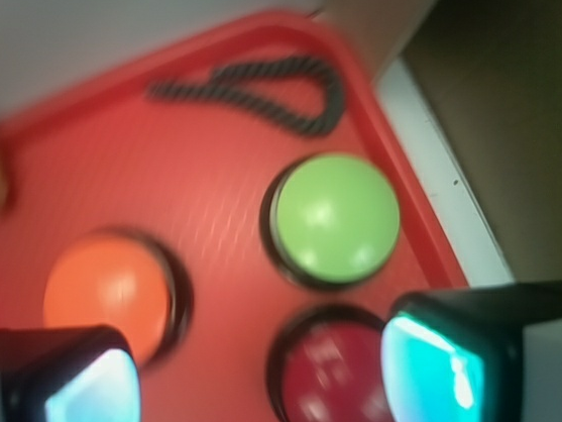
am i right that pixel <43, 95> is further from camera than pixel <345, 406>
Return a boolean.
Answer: True
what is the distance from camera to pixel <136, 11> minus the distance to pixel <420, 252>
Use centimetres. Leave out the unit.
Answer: -3.4
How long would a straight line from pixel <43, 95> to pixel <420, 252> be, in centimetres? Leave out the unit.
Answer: 26.9
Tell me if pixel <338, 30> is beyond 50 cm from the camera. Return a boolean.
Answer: False
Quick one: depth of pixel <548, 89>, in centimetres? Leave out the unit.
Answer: 16.4
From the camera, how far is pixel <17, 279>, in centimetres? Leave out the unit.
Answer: 19.7
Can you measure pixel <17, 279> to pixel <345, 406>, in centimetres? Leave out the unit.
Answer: 21.4
